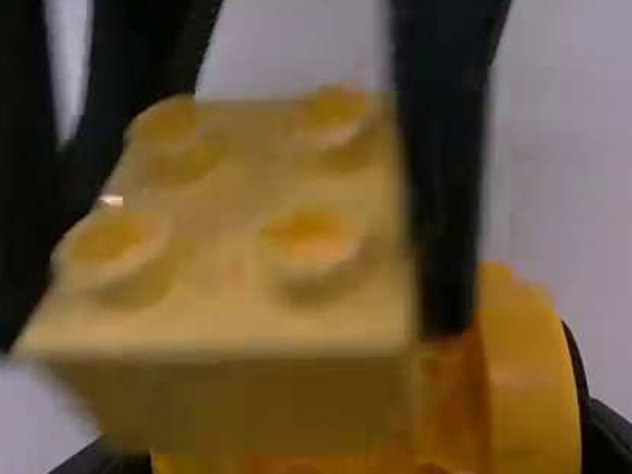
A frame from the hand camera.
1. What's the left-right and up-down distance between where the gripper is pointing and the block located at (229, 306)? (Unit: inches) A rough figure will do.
Left by 0 inches, up by 2 inches
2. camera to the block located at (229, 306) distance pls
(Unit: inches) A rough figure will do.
About 2 inches
